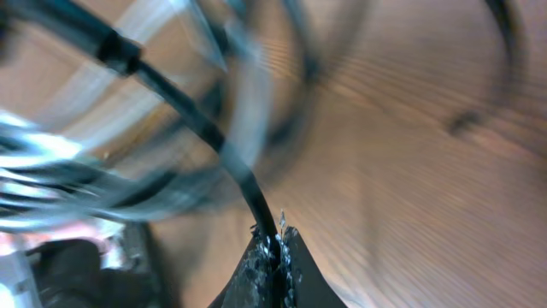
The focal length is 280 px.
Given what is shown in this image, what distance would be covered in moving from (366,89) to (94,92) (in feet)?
2.42

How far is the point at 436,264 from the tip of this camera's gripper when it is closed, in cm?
20.3

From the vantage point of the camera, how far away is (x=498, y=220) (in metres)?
0.22

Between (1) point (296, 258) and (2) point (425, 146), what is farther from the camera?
(2) point (425, 146)

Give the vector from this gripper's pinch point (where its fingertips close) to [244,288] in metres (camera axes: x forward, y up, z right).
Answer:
(-0.038, 0.007, -0.005)

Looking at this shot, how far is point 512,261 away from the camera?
204 millimetres

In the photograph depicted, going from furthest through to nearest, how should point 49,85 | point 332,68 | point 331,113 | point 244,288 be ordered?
point 49,85 → point 332,68 → point 331,113 → point 244,288

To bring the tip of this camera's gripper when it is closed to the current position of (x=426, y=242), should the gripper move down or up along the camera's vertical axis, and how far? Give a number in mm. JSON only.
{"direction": "down", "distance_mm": 45}

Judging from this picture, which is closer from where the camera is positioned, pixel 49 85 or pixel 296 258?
pixel 296 258

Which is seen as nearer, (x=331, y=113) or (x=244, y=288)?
(x=244, y=288)

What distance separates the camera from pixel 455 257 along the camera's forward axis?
0.23 meters

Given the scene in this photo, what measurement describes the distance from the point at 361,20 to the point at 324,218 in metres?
0.33

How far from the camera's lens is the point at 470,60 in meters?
0.30

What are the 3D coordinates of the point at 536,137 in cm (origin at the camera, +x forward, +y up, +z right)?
(23.1, 1.3, 22.3)

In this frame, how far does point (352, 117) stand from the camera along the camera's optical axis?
36.6 centimetres

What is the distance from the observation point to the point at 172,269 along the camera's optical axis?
44.5 centimetres

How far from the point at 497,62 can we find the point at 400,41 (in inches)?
4.96

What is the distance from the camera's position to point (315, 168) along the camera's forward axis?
36.1 cm

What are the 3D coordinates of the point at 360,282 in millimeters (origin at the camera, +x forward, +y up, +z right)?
(261, -123, 85)

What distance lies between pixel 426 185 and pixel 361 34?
0.28 m

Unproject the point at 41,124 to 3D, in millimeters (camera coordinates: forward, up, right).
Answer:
(733, 75, -612)

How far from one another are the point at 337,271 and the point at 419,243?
0.08 meters

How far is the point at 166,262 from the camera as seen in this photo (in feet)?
1.52

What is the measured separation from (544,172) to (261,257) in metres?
0.26

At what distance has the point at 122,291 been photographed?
369 mm

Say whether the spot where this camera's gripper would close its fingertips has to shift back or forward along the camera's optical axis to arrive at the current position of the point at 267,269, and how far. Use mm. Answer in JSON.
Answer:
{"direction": "back", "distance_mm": 27}

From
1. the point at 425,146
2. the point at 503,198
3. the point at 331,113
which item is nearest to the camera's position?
the point at 503,198
